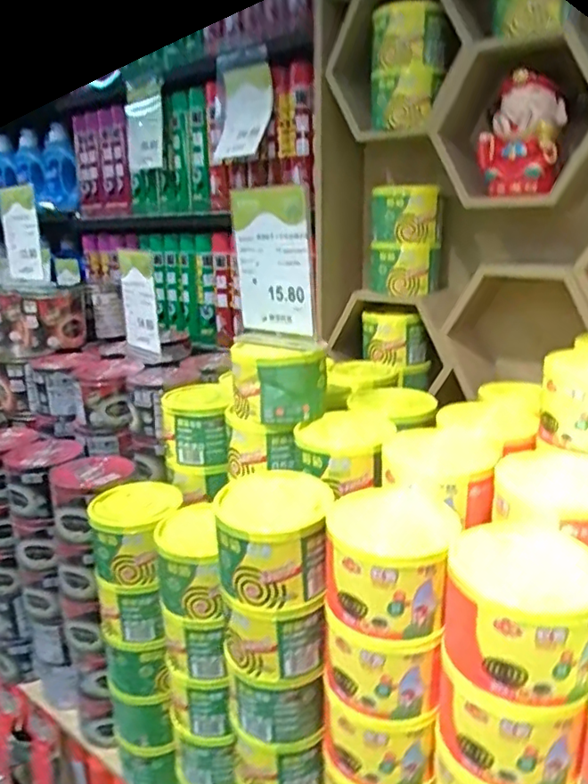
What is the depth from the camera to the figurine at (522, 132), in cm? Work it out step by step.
Opposite edges: (524, 67), (503, 197)
Physical size across the view: about 21.7 cm
Apparent size = sqrt((524 - 503)^2 + (197 - 67)^2) = 132 px
Focal length: about 600 px
Distance from the camera = focal length * physical size / apparent size = 600 * 21.7 / 132 = 98.6 cm
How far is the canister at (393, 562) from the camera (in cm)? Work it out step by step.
Opposite edges: (393, 486), (393, 639)
Physical size across the view: about 16.8 cm
Apparent size = 639 - 486 = 153 px
Distance from the camera = focal length * physical size / apparent size = 600 * 16.8 / 153 = 65.9 cm
